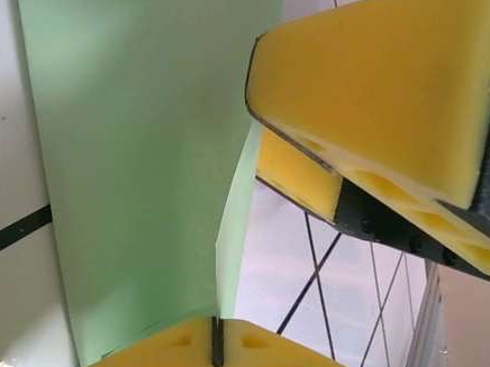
Counting only the direction the gripper points, the green paper near (139,48) is ahead of the jaw tips by 6 cm.
In the photo, the green paper near (139,48) is found to the left of the gripper.
The gripper-frame vertical offset from the gripper line to the green paper near (139,48) comes out to 5 cm up.
